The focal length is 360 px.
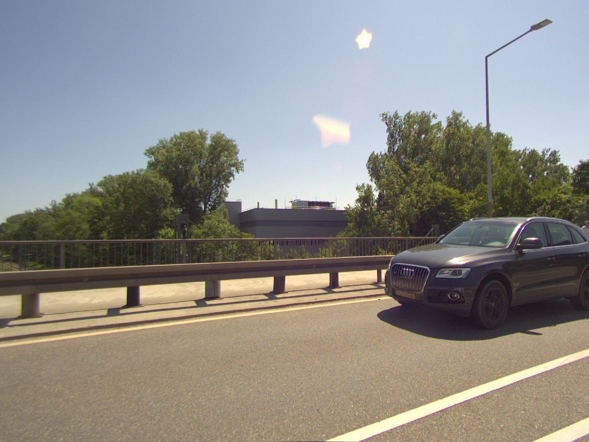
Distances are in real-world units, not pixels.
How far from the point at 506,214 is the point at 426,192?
34.2 ft

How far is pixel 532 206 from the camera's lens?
139ft

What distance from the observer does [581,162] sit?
3163 cm

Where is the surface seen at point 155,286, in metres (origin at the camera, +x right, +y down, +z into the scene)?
(-2.96, 1.34, 7.99)

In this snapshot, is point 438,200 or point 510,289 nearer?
point 510,289

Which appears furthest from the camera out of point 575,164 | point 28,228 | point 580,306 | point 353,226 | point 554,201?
point 28,228

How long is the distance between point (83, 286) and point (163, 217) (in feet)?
259

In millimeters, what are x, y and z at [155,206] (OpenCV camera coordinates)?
(-28906, -2814, 78468)

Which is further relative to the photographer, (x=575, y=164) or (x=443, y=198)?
(x=443, y=198)

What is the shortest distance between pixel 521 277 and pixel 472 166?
195 ft

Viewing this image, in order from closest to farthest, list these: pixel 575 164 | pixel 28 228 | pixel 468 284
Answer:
pixel 468 284
pixel 575 164
pixel 28 228

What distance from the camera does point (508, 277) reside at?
17.4ft

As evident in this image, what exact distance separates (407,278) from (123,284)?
4.60 metres

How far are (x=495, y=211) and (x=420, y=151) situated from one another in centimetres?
2583

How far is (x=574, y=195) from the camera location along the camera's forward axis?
29913mm

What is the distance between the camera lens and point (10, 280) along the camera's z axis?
529 cm

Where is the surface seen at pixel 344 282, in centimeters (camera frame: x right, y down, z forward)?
(115, 135, 823)

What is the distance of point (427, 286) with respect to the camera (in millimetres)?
5547

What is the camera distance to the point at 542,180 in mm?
52175

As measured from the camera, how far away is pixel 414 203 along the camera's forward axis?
1884 inches

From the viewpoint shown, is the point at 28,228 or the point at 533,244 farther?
the point at 28,228

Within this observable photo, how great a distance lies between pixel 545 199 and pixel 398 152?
34135 mm

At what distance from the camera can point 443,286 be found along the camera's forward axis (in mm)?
5319
